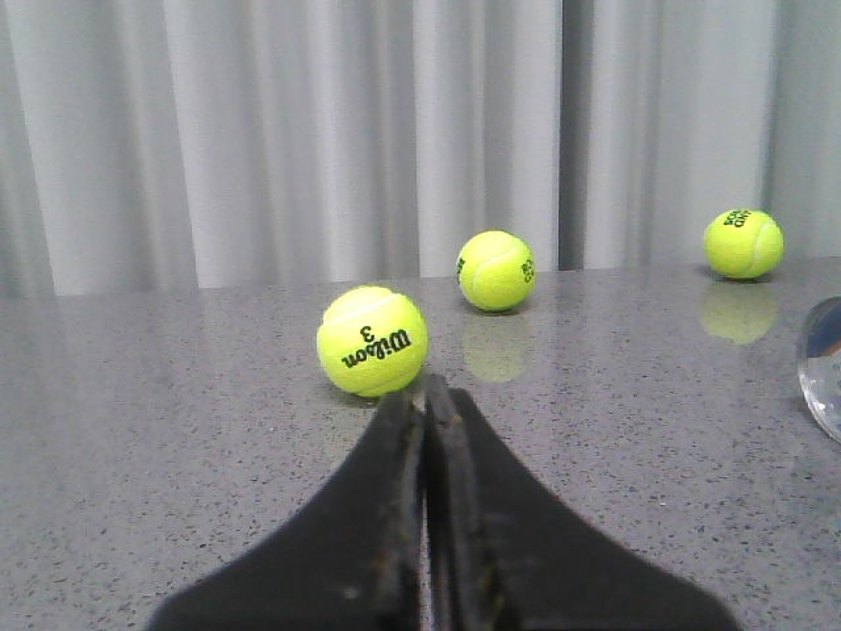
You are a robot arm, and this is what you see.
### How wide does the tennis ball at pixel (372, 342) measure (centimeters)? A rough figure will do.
7

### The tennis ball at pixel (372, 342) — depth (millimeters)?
372

